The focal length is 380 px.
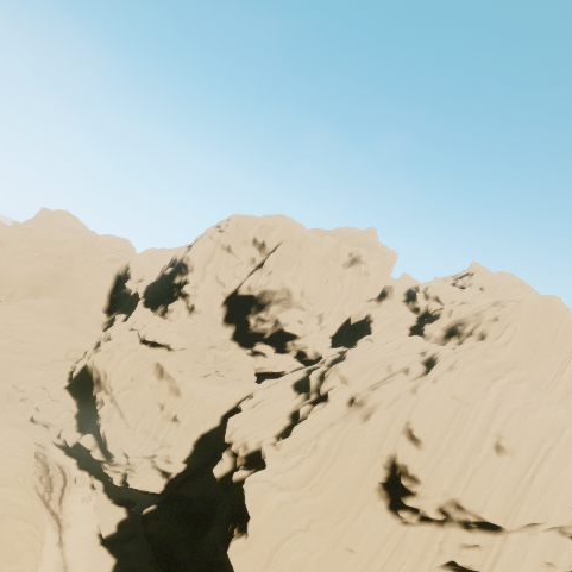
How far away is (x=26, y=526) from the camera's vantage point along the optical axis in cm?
2683

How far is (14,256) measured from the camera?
2489 inches

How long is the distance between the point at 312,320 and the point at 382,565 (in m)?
30.0

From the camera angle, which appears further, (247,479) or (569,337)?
(569,337)

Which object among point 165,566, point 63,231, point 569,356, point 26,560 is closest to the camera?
point 26,560

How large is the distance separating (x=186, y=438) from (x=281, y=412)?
11.7 metres

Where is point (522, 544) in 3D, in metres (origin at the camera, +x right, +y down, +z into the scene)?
(16.56, 18.26, 27.50)

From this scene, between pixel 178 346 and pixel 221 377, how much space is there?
26.2 ft

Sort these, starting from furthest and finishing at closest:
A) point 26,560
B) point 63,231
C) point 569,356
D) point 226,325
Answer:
point 63,231
point 226,325
point 569,356
point 26,560

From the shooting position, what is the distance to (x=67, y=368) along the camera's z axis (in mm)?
53679

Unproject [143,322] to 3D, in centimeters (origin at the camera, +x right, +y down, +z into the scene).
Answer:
(-1936, 506, 4966)

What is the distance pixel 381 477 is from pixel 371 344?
15.8 metres

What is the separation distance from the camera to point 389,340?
144ft

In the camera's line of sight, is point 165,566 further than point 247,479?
Yes

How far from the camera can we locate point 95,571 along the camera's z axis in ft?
116

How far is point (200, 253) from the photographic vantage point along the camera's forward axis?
156 ft

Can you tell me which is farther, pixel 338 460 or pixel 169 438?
pixel 169 438

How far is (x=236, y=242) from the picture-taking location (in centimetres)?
4742

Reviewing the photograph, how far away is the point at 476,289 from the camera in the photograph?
58997mm

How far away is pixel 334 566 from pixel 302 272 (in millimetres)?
30798

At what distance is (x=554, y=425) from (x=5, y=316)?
2603 inches

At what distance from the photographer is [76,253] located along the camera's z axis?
71176 millimetres

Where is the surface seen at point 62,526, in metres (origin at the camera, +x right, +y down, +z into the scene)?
(-24.13, 25.96, 37.83)
